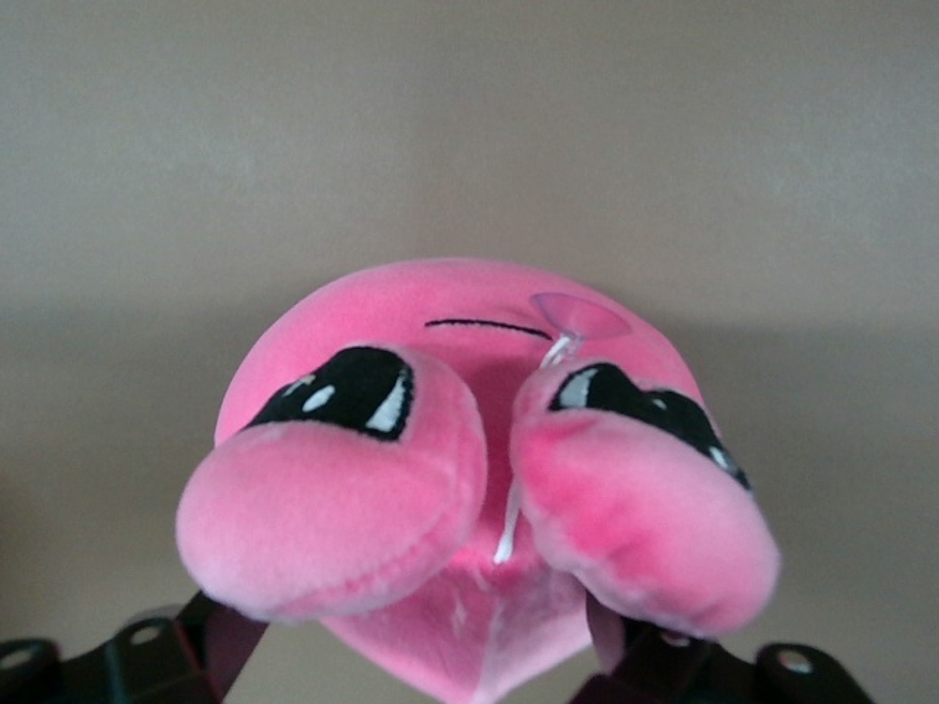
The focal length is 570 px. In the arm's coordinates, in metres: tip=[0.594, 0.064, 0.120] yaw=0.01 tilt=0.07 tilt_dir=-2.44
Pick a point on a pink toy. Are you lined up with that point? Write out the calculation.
Pink toy: at (426, 477)
Going straight down, the gripper lands at: (435, 560)
Gap right in the picture ≈ 0.006 m
Gap up in the picture ≈ 0.050 m
Picture right, in the arm's axes = (cos(yaw), sin(yaw)) = (cos(0.01), sin(0.01)) = (1.000, 0.010)
Picture up, in the arm's axes = (-sin(yaw), cos(yaw)) = (-0.010, 1.000)
Move = gap right × picture right + gap up × picture up = 0.006 × (1.000, 0.010) + 0.050 × (-0.010, 1.000) = (0.005, 0.050) m
Target = tip + move = (0.594, 0.064) + (0.005, 0.050) = (0.599, 0.114) m
Length of the move = √(0.005² + 0.050²) = 0.050 m
Lined up (within 0.02 m)? 0.050 ≥ 0.02, so no
